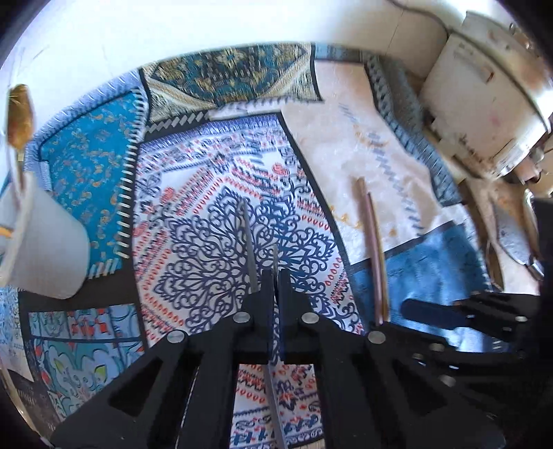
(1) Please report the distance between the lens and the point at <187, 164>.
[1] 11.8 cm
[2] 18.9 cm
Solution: 2
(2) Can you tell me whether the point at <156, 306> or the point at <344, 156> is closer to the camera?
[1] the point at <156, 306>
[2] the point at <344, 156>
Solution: 1
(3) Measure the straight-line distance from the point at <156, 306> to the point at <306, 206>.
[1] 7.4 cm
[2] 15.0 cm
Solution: 2
